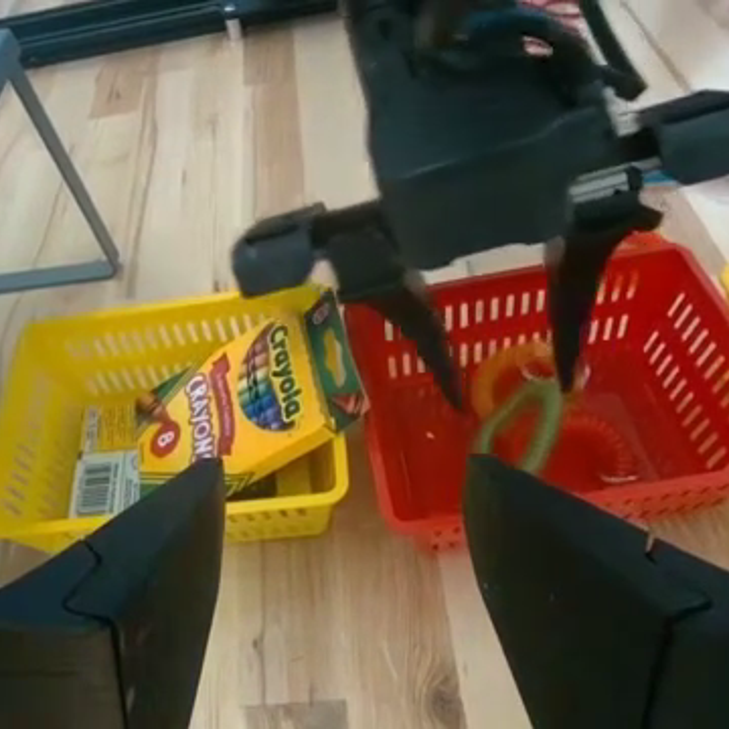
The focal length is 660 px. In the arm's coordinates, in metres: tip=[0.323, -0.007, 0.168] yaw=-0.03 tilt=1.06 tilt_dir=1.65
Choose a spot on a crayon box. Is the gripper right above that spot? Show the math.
Crayon box: at (248, 385)
Spot straight below the gripper: (411, 723)
Gap right in the image ≈ -0.053 m
Gap up in the image ≈ 0.122 m
Image right, in the arm's axes = (cos(yaw), sin(yaw)) = (cos(-0.03), sin(-0.03)) = (1.000, -0.030)
Image up, in the arm's axes = (-sin(yaw), cos(yaw)) = (0.030, 1.000)
Move = gap right * image right + gap up * image up = -0.053 * (1.000, -0.030) + 0.122 * (0.030, 1.000) = (-0.049, 0.124) m
Goal = tip + move = (0.323, -0.007) + (-0.049, 0.124) = (0.274, 0.117) m
Distance to move = sqrt((-0.049)^2 + 0.124^2) = 0.133 m
Lined up (within 0.02 m)? 0.133 >= 0.02, so no
